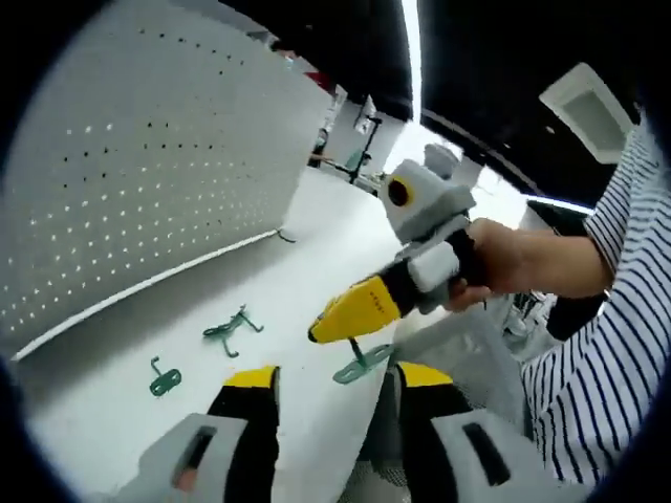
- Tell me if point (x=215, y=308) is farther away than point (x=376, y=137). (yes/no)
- no
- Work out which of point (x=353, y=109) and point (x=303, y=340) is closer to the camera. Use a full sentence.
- Weighing point (x=353, y=109) against point (x=303, y=340) for camera distance, the nearer is point (x=303, y=340).
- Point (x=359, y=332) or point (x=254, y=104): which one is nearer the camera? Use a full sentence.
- In the depth comparison of point (x=359, y=332) and point (x=254, y=104), the closer one is point (x=359, y=332).
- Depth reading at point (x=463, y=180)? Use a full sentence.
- Along the camera's viewing axis, point (x=463, y=180) is 4.488 meters out.
